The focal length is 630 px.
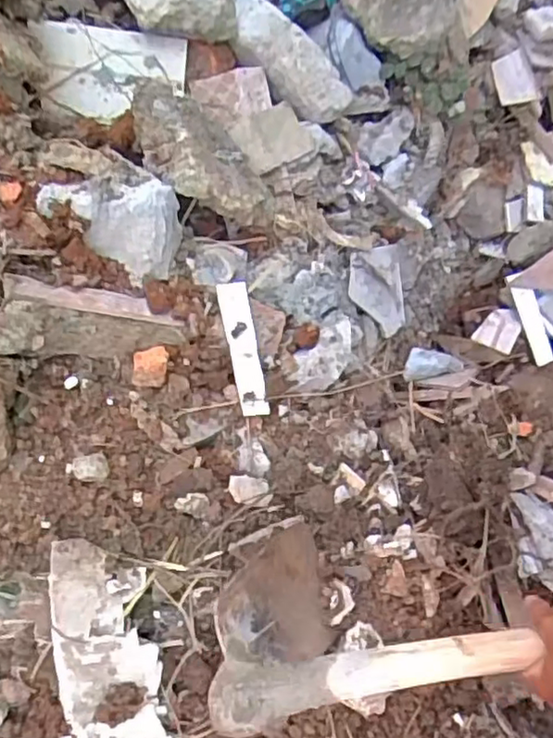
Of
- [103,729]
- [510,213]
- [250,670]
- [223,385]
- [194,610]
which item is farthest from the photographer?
[510,213]

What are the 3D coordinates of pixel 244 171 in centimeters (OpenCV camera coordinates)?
(-4.5, -27.0, 89.5)

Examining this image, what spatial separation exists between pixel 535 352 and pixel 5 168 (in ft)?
3.294

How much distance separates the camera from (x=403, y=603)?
0.795 meters

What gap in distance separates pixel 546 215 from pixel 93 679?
1.109 meters

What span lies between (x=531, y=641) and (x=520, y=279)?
2.678ft

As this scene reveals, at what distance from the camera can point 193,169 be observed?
0.829 metres

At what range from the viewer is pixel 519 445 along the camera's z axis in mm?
985

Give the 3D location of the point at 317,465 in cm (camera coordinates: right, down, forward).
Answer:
(5.7, 13.8, 89.4)

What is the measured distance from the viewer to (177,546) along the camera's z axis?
0.793 metres

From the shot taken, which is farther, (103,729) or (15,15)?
(15,15)

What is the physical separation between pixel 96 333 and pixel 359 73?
0.627 m

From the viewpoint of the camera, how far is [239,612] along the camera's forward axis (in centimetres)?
67.5

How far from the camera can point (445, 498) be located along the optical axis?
85.5 cm

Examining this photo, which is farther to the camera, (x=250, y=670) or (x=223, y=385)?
(x=223, y=385)

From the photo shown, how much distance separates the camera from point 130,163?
0.848 m

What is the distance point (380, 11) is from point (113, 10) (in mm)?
434

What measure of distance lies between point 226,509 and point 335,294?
384 millimetres

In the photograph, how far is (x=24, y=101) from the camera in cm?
81.6

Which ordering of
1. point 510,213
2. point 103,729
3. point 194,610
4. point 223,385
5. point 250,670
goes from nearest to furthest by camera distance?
point 250,670
point 103,729
point 194,610
point 223,385
point 510,213

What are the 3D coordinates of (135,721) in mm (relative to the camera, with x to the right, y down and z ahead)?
(-160, 400, 689)

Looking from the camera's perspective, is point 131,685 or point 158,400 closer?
point 131,685

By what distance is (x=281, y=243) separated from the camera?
3.177 feet
